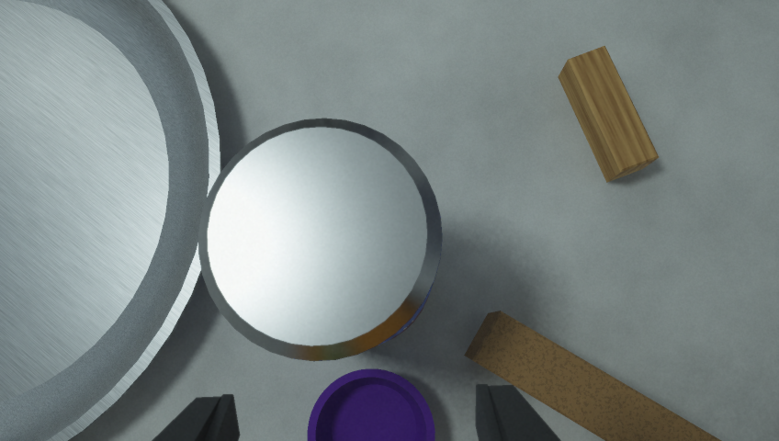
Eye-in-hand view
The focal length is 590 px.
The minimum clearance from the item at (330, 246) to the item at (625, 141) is 9.0 cm.
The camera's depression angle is 79°.
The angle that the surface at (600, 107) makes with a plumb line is 90°.
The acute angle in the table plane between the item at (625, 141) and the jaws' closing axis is 72°.
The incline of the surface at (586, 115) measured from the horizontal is 90°.
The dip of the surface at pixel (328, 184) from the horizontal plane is 0°.
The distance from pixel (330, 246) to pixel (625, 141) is 16.4 cm.
